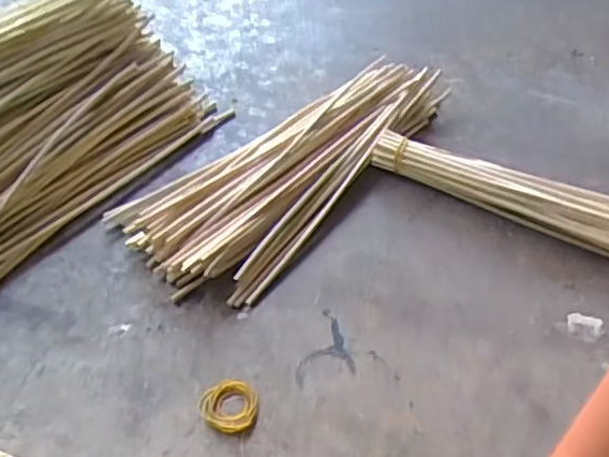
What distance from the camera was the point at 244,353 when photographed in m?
0.677

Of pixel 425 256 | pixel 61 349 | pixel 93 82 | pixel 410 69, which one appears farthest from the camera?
pixel 410 69

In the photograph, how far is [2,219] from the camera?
0.753 meters

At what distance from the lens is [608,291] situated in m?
0.734

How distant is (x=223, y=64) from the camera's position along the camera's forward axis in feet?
3.323

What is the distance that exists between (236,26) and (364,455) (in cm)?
74.5

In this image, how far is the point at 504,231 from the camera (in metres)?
0.793

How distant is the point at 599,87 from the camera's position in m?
1.009

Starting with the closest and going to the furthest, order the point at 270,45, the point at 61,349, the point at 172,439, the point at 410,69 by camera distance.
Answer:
the point at 172,439
the point at 61,349
the point at 410,69
the point at 270,45

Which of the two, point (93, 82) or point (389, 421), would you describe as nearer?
point (389, 421)

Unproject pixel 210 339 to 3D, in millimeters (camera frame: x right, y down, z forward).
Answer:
(-98, 116, 685)

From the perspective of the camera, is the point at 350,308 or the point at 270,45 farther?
the point at 270,45

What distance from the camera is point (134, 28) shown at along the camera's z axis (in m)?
0.898

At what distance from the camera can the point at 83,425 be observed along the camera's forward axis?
62.0 cm

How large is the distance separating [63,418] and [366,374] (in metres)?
0.296

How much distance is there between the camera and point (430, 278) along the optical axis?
2.444 ft

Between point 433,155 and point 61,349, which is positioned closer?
point 61,349

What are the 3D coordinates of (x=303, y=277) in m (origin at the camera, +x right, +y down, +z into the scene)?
(-0.001, 0.055, 0.744)

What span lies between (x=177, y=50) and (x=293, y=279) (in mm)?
476

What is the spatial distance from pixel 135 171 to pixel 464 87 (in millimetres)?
494

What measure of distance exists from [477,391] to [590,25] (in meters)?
0.759

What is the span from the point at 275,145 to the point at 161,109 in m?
0.171

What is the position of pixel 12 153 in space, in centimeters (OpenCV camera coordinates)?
(-34.7, -8.8, 78.4)
